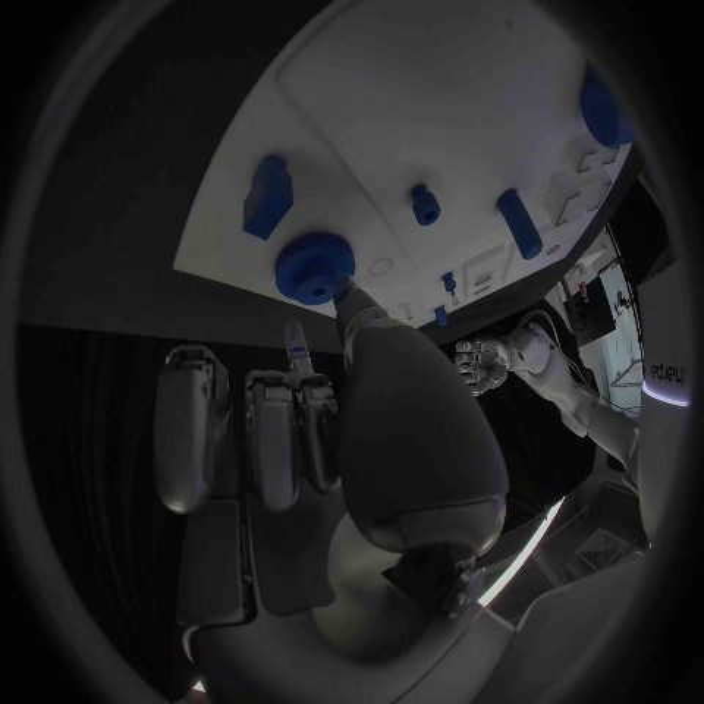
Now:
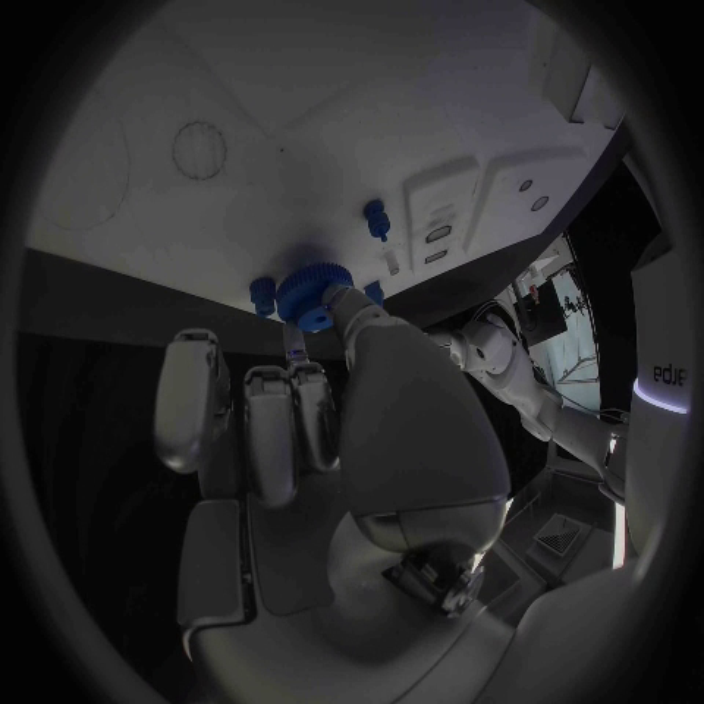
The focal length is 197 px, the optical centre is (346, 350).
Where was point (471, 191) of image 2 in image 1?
[501, 260]
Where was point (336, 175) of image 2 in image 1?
[432, 267]
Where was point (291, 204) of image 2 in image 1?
[408, 279]
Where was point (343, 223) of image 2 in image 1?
[430, 283]
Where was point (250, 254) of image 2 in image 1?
[380, 300]
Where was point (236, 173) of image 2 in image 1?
[390, 271]
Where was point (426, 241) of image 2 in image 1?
[475, 285]
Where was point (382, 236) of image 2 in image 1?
[452, 293]
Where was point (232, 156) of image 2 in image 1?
[391, 265]
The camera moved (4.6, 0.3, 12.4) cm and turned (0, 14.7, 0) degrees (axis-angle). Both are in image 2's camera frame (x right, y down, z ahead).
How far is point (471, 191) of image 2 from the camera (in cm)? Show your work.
In image 1: (501, 260)
Lens distortion: too large to triangulate
Depth ≈ 10.9 cm
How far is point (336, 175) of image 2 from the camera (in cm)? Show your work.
In image 1: (432, 267)
Lens distortion: too large to triangulate
Depth ≈ 9.2 cm
